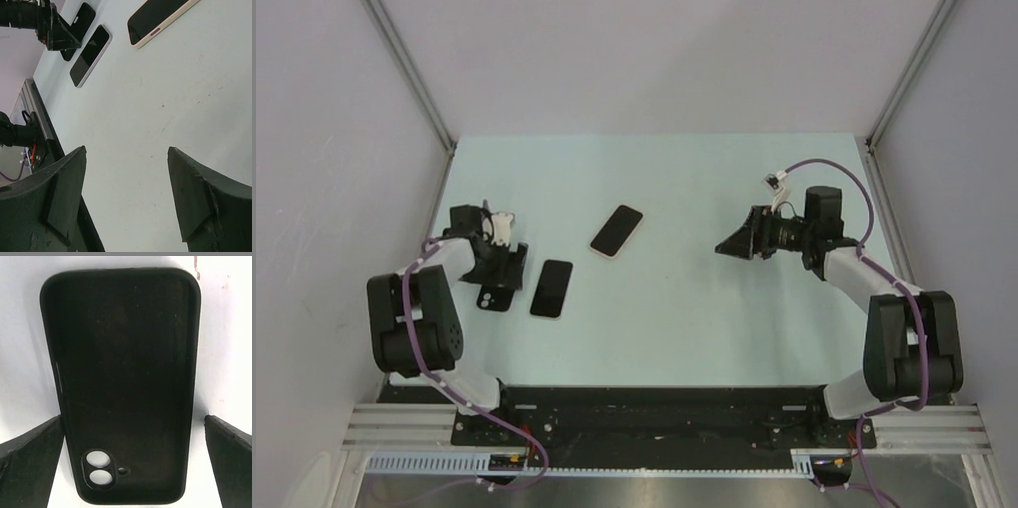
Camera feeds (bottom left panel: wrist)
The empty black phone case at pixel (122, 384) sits 3.2 cm from the gripper's fingertips.
